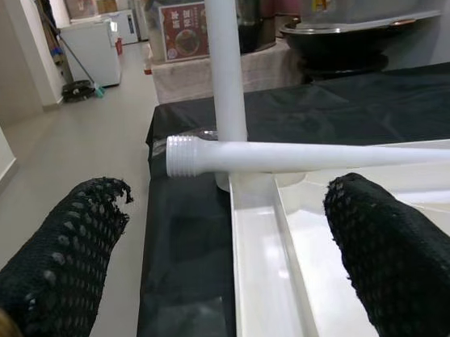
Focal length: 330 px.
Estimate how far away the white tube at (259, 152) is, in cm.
38.0
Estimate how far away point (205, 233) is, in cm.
36.1
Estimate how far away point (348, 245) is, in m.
0.089
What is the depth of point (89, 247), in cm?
7.7
